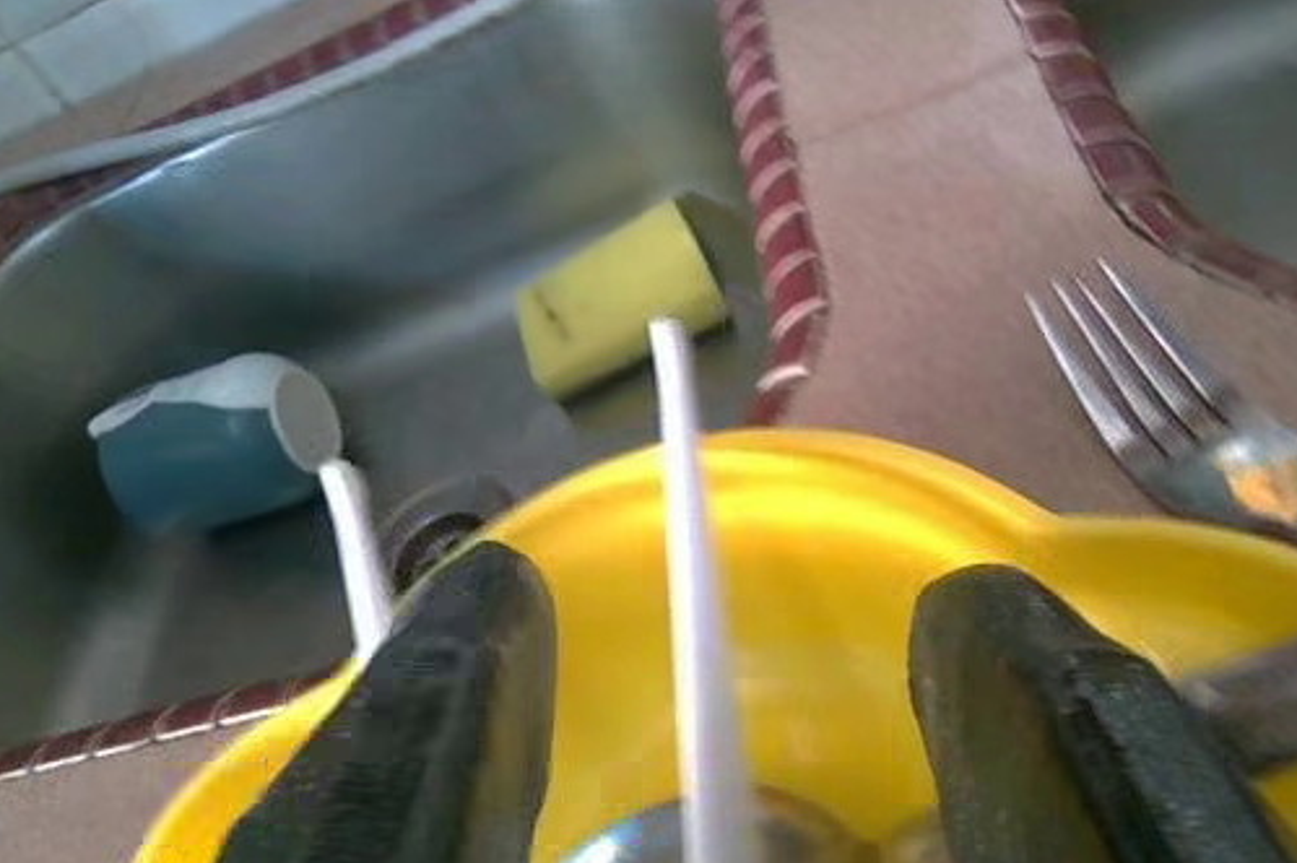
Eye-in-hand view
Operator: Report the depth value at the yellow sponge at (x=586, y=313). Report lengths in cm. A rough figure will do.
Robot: The camera is 49 cm from the yellow sponge at (x=586, y=313).
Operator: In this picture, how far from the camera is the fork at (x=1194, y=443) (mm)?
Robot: Somewhere near 180 mm.
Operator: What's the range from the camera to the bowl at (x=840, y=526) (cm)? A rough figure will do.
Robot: 14 cm, roughly.
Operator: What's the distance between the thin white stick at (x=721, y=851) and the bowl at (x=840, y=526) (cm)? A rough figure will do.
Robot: Around 6 cm.
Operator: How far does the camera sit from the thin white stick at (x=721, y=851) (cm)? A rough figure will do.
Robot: Roughly 10 cm.
